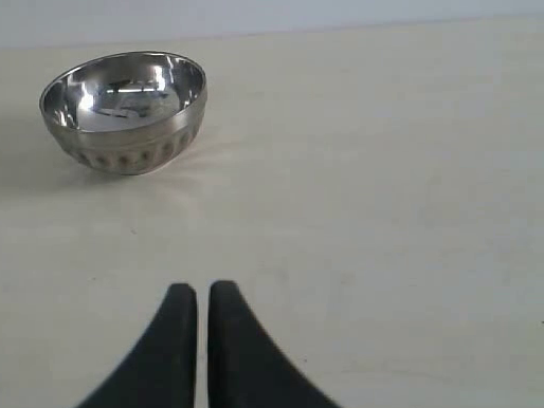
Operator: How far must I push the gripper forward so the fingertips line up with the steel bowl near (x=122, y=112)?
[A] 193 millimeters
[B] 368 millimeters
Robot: [B] 368 millimeters
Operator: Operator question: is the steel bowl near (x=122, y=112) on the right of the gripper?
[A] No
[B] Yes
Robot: [A] No
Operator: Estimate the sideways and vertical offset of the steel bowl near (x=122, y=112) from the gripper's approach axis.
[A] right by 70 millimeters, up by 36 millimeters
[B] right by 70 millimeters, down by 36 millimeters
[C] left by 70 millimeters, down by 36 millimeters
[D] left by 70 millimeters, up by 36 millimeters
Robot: [C] left by 70 millimeters, down by 36 millimeters
